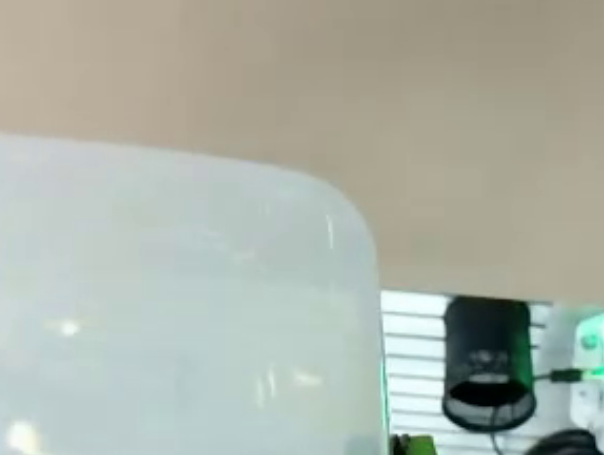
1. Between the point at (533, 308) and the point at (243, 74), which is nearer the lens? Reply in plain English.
It's the point at (243, 74).
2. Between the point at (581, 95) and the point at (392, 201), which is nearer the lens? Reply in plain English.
It's the point at (581, 95).
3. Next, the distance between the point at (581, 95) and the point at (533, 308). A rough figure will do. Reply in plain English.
32 centimeters
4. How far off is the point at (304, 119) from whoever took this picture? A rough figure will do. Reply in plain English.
It's about 40 centimeters away.
